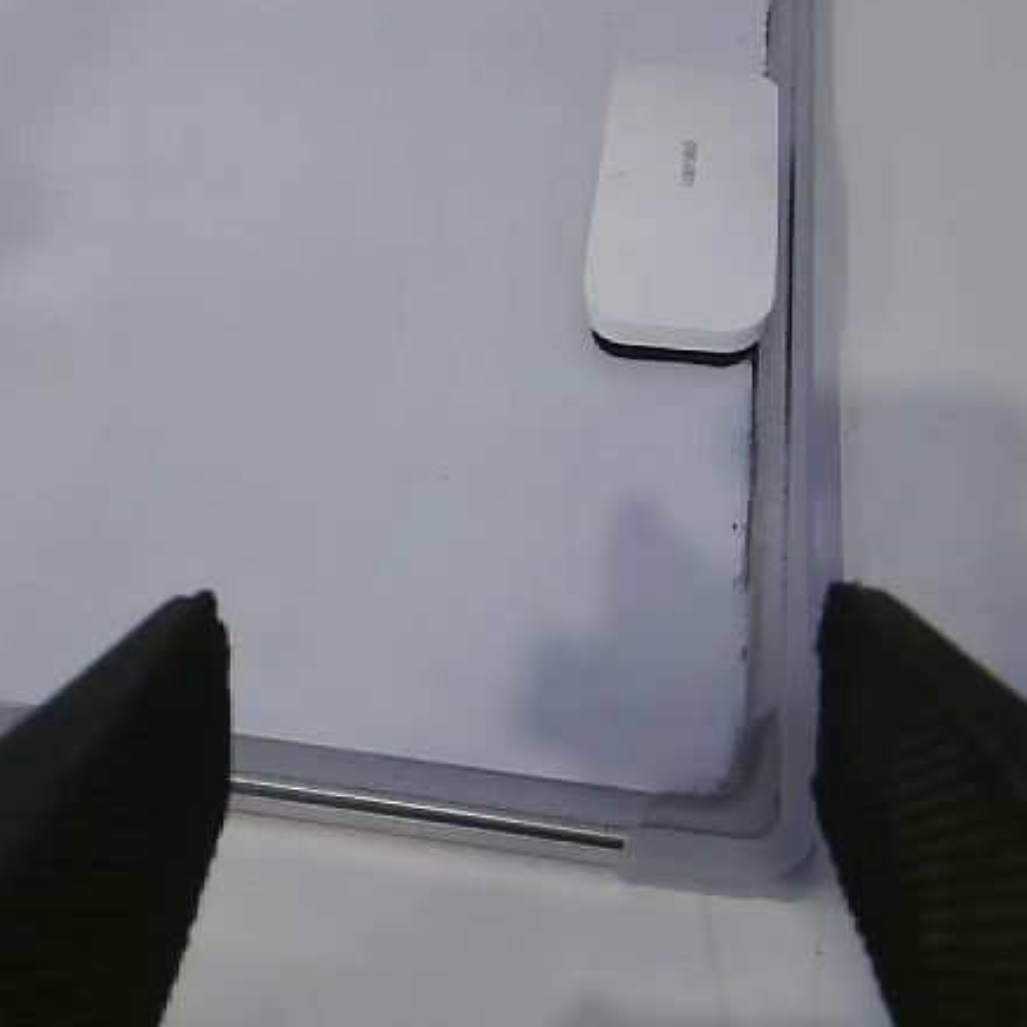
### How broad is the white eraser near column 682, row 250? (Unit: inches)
2.4 inches.

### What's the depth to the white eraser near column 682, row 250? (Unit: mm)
374 millimeters.

